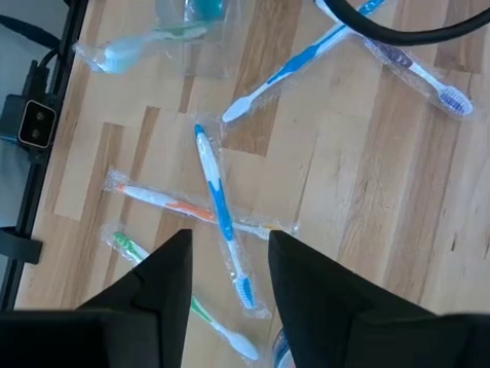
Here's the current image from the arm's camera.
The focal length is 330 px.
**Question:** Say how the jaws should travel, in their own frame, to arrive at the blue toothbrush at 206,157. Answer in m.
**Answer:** Left 0.003m, down 0.034m and forward 0.223m.

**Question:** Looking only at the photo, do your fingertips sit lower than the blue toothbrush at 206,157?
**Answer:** Yes.

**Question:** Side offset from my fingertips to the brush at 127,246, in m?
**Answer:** Left 0.085m.

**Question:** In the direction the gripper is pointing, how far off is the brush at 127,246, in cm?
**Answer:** Approximately 20.7cm.

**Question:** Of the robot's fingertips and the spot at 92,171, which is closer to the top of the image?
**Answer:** The spot at 92,171.

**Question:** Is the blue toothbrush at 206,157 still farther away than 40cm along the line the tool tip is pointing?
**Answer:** No.

